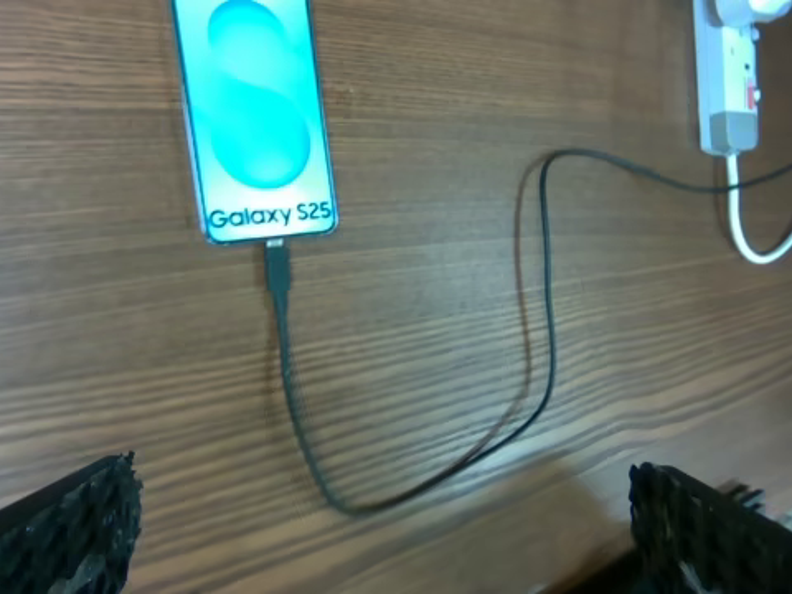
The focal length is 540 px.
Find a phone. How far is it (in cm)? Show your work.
Pixel: (261, 174)
Edges: (187, 125), (323, 106)
Apparent size = sqrt((323 - 187)^2 + (125 - 106)^2) = 137 px
Real size ≈ 6.9 cm
Distance = focal length * real size / apparent size = 540 * 6.9 / 137 = 27.2 cm
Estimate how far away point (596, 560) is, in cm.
41.2
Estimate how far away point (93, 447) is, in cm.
24.3
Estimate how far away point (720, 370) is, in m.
0.490
